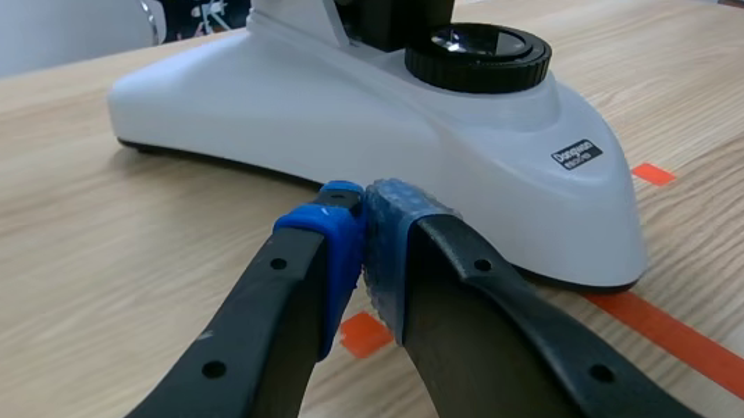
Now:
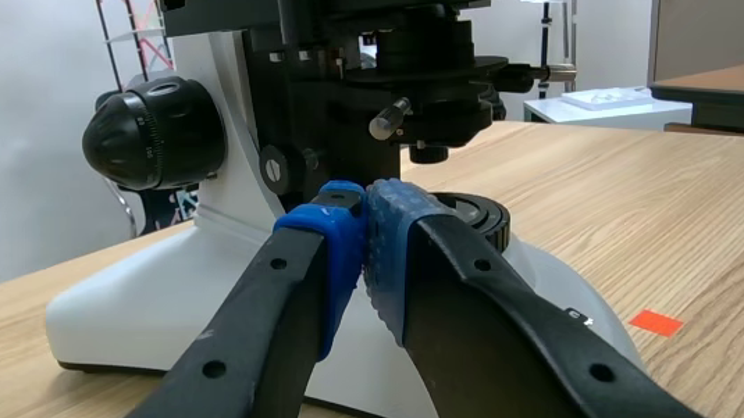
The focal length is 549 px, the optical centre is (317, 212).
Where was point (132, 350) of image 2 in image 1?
[189, 135]
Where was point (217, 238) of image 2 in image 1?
[271, 43]
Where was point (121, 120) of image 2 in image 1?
out of view
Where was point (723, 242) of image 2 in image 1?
[737, 116]
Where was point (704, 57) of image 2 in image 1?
out of view
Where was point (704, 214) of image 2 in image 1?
[728, 89]
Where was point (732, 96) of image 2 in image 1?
out of view
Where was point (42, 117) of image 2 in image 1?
out of view
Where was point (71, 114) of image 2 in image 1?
out of view
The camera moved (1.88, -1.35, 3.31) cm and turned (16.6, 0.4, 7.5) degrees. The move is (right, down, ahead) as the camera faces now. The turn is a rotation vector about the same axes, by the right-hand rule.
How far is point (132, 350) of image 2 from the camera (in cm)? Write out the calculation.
Same point in image 1: (189, 135)
Lens distortion: small
Without the rotation = (189, 135) rotated by (-16.6, -0.4, -7.5) degrees = (186, 313)
Parallax in x = 186 − 132 = 54 px
Pixels from centre = 186 − 317 = -131 px
Depth = (focal length × move right − pixels from centre × move ahead) / parallax = (549 × 1.88 − (-131) × 3.31) / 54 = (1032.12 − (-433.61)) / 54 = 1465.73 / 54 = 27.1 cm
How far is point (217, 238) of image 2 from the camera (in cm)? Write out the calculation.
Same point in image 1: (271, 43)
Lens distortion: small
Without the rotation = (271, 43) rotated by (-16.6, -0.4, -7.5) degrees = (259, 214)
Parallax in x = 259 − 217 = 42 px
Pixels from centre = 259 − 317 = -58 px
Depth = (focal length × move right − pixels from centre × move ahead) / parallax = (549 × 1.88 − (-58) × 3.31) / 42 = (1032.12 − (-191.98)) / 42 = 1224.1 / 42 = 29.1 cm
